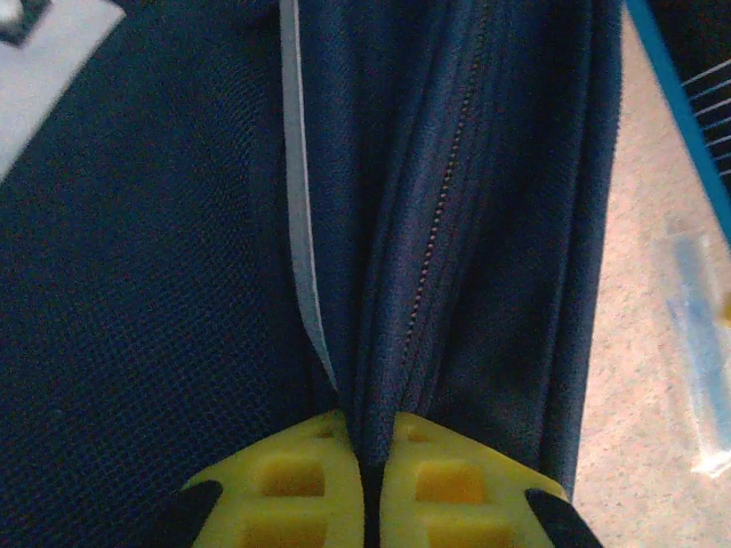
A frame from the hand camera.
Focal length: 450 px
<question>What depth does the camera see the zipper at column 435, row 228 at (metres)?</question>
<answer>Approximately 0.084 m.</answer>
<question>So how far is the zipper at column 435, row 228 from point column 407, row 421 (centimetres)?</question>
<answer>Approximately 3.7 cm.</answer>
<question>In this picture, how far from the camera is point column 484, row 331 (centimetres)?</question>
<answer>Approximately 10.2 cm.</answer>
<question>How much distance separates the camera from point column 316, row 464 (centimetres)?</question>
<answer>Approximately 7.0 cm.</answer>
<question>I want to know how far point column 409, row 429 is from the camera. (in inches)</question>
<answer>Approximately 3.2 in.</answer>
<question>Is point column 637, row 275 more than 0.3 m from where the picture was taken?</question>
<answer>Yep.</answer>
